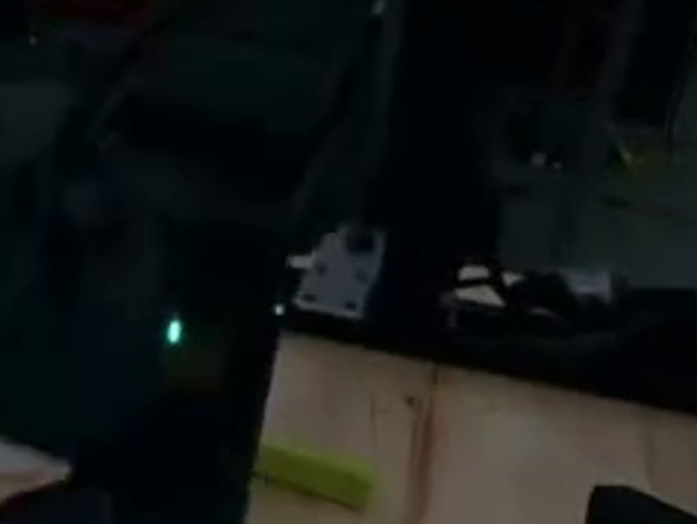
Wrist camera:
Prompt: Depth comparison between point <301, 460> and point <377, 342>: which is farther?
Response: point <377, 342>

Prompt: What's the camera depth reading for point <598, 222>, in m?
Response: 3.325

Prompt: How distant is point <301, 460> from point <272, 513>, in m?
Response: 0.034

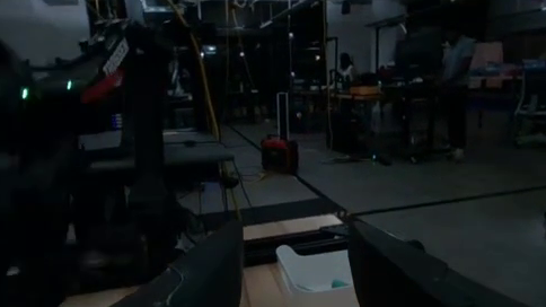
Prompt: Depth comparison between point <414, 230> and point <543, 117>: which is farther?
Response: point <543, 117>

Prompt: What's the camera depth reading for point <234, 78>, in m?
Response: 5.807

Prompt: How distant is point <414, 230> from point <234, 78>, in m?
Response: 3.836

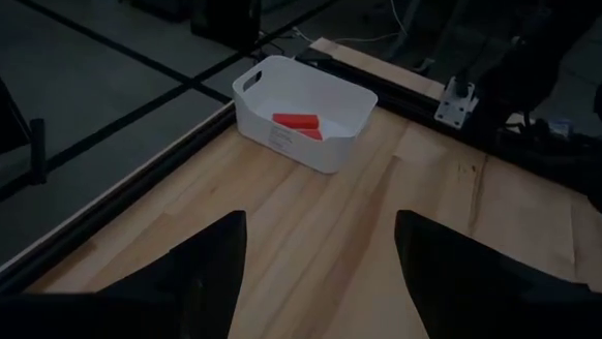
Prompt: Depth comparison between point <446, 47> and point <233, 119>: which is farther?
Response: point <446, 47>

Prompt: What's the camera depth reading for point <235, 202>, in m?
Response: 0.443

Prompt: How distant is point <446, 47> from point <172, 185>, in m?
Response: 2.606

